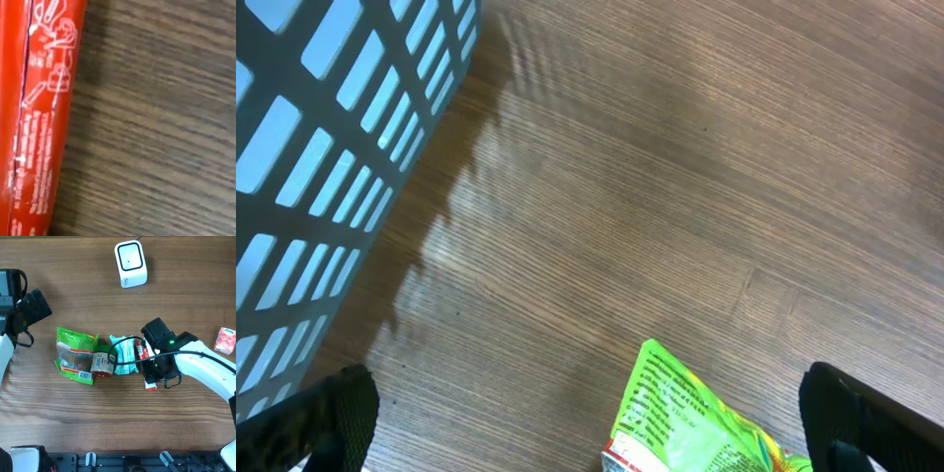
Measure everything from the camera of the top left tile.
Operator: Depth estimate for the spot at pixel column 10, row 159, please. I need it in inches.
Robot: About 3.1 in
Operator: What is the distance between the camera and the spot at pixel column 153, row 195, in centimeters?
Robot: About 10.2 cm
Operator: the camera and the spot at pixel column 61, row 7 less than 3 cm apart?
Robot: No
